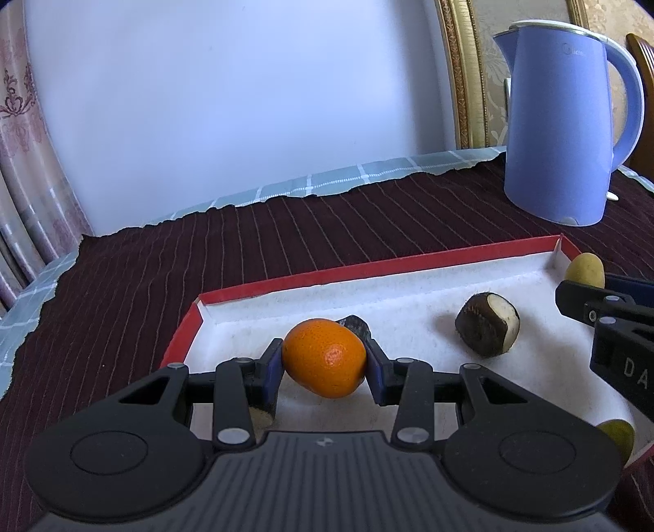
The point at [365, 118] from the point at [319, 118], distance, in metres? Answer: 0.111 m
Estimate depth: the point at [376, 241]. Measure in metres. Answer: 0.312 m
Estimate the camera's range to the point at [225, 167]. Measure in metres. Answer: 0.756 m
